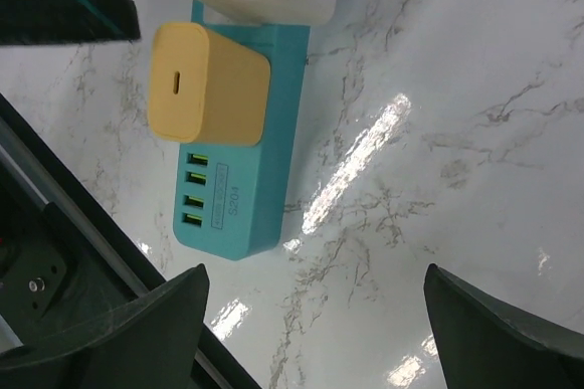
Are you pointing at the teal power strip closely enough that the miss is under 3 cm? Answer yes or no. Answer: No.
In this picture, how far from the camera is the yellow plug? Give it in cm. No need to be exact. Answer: 14 cm.
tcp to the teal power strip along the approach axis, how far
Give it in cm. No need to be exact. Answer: 6 cm.
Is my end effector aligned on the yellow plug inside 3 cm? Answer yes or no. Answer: No.
